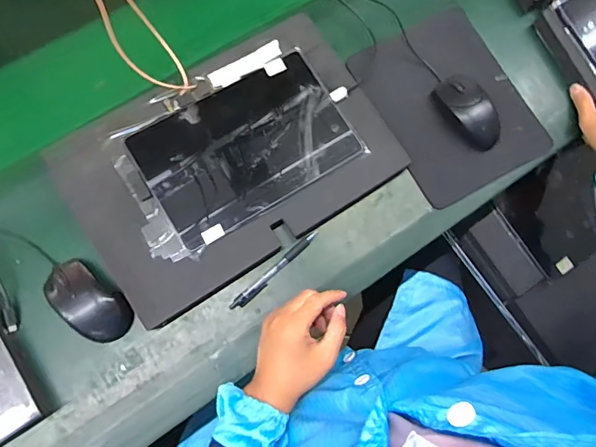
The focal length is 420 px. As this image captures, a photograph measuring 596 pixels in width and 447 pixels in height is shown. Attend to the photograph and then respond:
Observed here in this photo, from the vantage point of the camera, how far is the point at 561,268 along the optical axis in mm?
641

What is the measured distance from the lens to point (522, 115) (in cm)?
57.9

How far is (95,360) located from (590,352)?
685mm

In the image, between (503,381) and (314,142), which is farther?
(314,142)

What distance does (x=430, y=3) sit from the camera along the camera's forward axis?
617mm

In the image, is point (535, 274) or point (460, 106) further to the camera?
point (535, 274)

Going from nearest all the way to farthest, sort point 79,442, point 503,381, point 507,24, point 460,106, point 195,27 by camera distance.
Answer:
point 503,381 < point 79,442 < point 460,106 < point 507,24 < point 195,27

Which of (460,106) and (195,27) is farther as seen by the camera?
(195,27)

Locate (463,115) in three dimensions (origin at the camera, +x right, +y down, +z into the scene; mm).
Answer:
(223, -146, 557)

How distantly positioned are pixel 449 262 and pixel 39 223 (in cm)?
65.8

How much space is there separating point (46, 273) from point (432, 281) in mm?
556

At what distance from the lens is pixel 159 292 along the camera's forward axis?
1.677ft

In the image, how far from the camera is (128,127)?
21.73 inches

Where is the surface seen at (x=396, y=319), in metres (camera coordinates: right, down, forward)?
(0.163, 0.157, 0.685)

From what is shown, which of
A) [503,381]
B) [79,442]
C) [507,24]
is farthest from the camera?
[507,24]

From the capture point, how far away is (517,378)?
1.242 feet

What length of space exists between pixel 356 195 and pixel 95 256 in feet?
1.08

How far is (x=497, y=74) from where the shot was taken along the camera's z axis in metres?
0.60

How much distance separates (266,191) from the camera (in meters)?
0.53

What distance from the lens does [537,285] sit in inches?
25.02

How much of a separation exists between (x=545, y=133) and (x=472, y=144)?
11.0cm

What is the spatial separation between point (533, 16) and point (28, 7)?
2.642ft

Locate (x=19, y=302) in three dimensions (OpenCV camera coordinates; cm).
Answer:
(-32.7, 9.4, 53.2)
